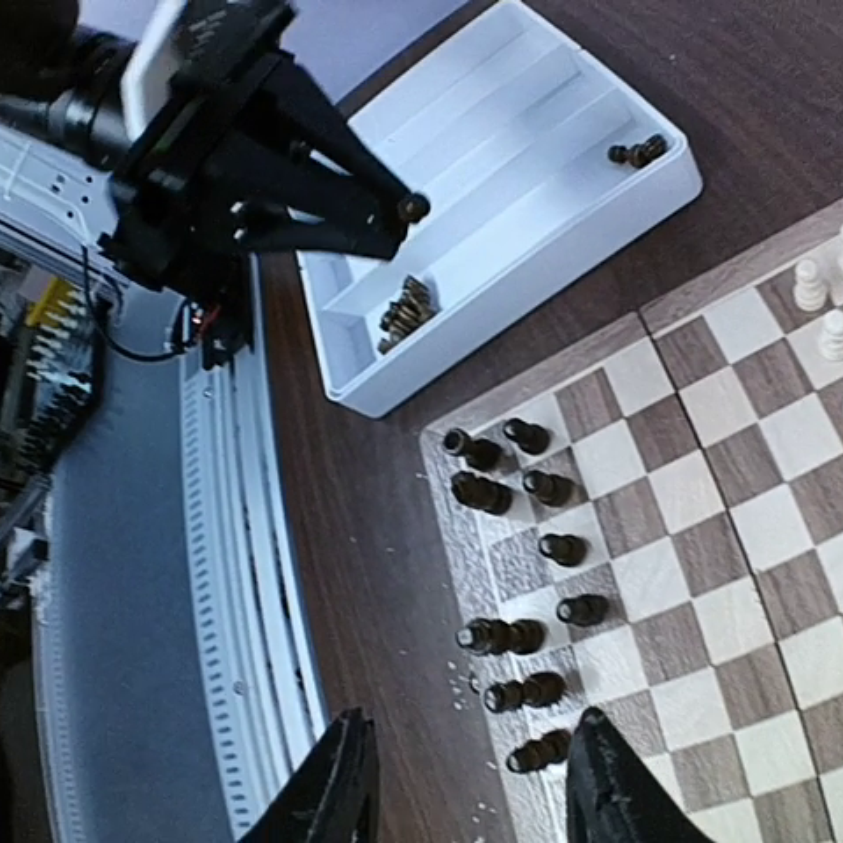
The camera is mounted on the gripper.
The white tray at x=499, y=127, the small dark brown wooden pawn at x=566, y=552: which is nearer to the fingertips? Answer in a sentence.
The answer is the small dark brown wooden pawn.
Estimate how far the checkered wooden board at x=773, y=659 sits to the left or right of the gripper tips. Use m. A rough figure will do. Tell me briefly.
Should be 0.13 m to the right.
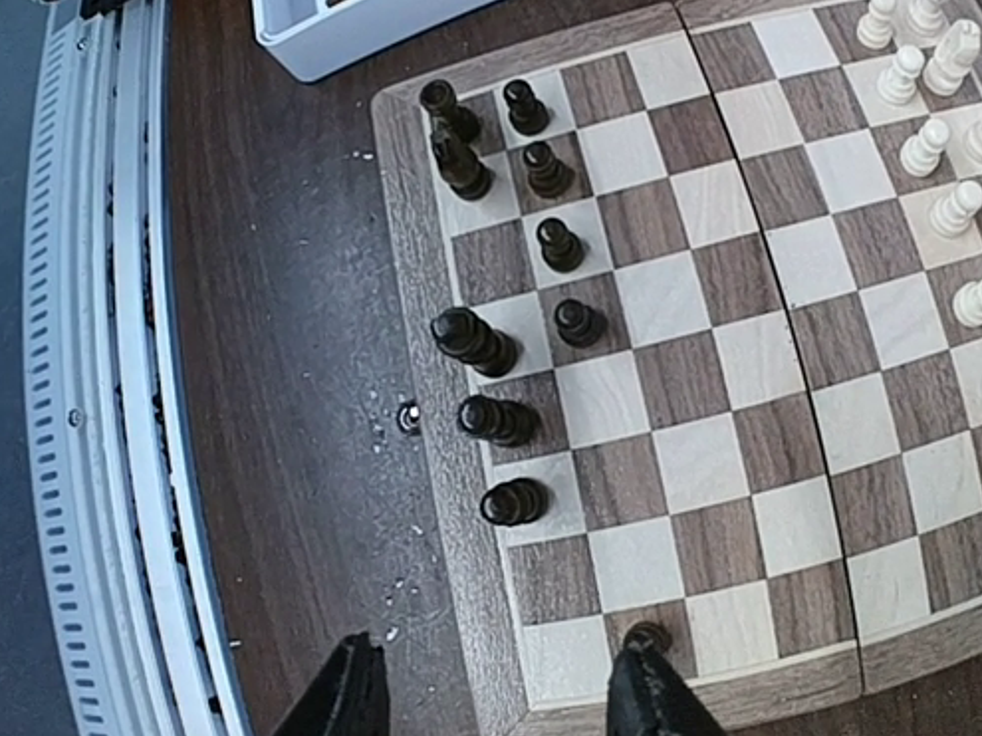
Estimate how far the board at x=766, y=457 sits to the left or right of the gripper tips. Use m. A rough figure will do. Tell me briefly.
Should be 0.10 m to the right.
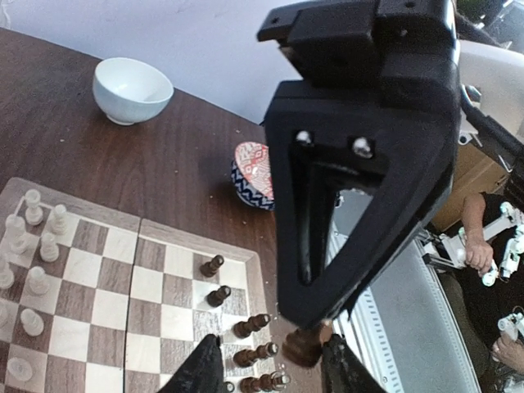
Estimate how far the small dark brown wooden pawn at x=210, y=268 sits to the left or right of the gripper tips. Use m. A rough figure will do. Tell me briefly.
Should be 0.06 m to the left.
